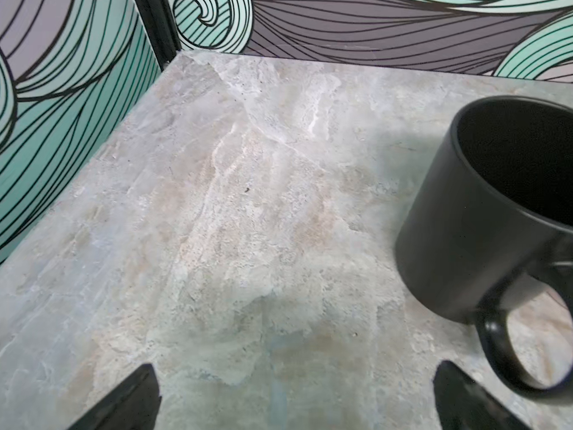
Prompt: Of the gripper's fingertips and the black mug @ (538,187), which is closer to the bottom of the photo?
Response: the gripper's fingertips

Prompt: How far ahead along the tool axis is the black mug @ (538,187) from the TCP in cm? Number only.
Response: 10

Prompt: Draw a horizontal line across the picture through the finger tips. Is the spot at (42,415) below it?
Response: yes

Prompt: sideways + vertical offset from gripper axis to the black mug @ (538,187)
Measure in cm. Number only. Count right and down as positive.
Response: [15, -2]

